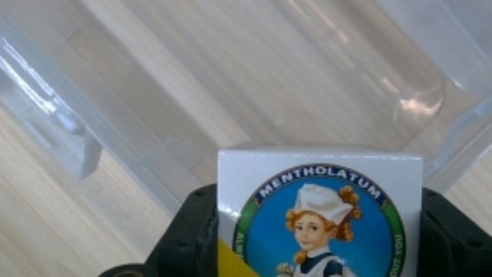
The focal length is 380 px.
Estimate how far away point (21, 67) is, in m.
0.161
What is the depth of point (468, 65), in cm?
26.9
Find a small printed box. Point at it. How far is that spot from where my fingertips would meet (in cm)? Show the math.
Where the fingertips would meet: at (309, 211), depth ≈ 11.2 cm
Small printed box: at (318, 205), depth ≈ 8.5 cm
Forward = object depth − fingertip depth = 8.5 − 11.2 = -2.7 cm
Right of the fingertips ≈ 0.0 cm
Down from the fingertips ≈ -0.3 cm
Total distance = √(forward² + right² + down²) = √((-2.7)² + 0.0² + (-0.3)²) = 2.7 cm
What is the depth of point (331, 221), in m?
0.085
